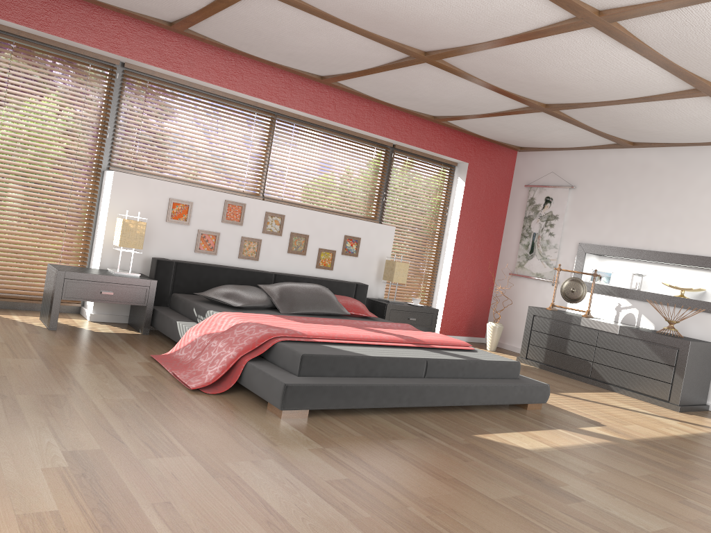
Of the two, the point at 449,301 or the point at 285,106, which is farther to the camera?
the point at 449,301

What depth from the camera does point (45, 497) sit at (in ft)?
6.30

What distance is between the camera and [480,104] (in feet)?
17.8

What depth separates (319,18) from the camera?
4.04 metres

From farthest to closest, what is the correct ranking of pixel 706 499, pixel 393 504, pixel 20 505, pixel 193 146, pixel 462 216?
pixel 462 216 → pixel 193 146 → pixel 706 499 → pixel 393 504 → pixel 20 505

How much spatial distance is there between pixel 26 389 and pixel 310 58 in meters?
3.17

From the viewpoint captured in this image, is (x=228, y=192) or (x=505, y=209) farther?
(x=505, y=209)

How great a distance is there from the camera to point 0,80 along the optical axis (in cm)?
454

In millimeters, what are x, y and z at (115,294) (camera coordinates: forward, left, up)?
(4527, 1764, -207)

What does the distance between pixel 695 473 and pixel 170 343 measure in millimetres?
3483

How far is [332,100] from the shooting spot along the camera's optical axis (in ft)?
19.7

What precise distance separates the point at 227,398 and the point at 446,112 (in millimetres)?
3747

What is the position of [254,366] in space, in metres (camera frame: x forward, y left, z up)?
(3.39, 0.56, -0.55)

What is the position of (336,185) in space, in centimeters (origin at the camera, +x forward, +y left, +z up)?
(638, 20, 84)

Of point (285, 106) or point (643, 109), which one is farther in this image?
point (285, 106)

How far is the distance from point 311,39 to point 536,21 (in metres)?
1.62

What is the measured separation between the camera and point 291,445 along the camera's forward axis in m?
2.77

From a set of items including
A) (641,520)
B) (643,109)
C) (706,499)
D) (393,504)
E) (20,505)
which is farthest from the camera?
(643,109)

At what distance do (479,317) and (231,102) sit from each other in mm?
3948

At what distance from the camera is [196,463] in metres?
2.39

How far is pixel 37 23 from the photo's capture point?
449 centimetres

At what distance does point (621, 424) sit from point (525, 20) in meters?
2.80

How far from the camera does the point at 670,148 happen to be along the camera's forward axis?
609 centimetres
